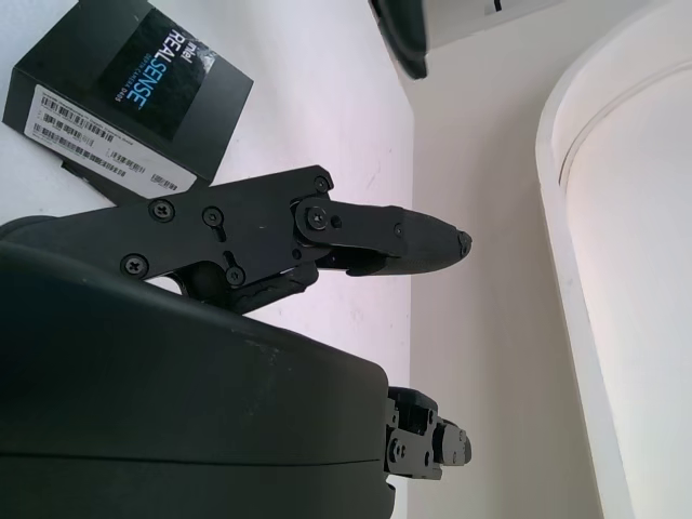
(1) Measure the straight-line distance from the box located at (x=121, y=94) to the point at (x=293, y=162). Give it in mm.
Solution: 261 mm
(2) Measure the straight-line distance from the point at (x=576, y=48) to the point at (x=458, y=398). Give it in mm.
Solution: 739 mm
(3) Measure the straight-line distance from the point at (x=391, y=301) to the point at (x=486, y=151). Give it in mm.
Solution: 382 mm
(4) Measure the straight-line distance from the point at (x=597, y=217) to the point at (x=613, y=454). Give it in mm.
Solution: 412 mm
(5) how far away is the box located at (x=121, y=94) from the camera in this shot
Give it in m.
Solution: 0.213 m
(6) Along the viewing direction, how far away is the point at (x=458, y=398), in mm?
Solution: 656 mm
